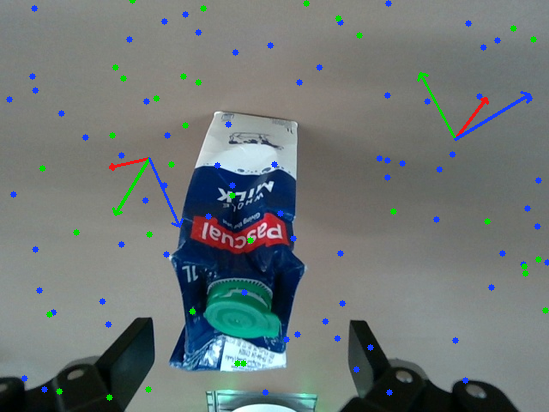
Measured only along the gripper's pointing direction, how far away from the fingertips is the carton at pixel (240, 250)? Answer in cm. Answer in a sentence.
In the pointing direction, the distance still to close between the jaws and the carton at pixel (240, 250) is 0.6 centimetres.
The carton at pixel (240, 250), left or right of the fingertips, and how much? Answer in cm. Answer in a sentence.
To be in line with the carton at pixel (240, 250), the fingertips should slide 0.7 centimetres left.
